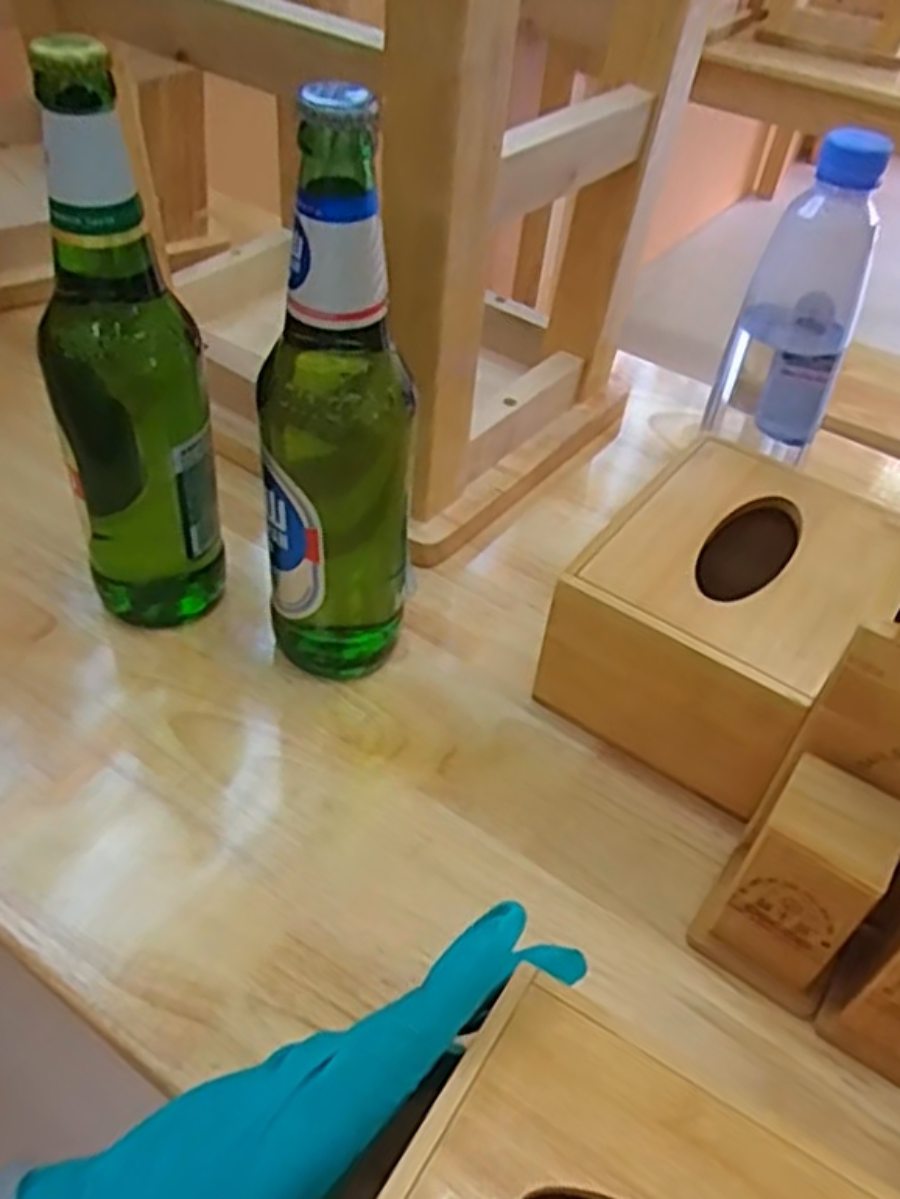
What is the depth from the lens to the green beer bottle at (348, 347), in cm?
40.0
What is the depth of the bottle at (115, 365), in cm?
41.9
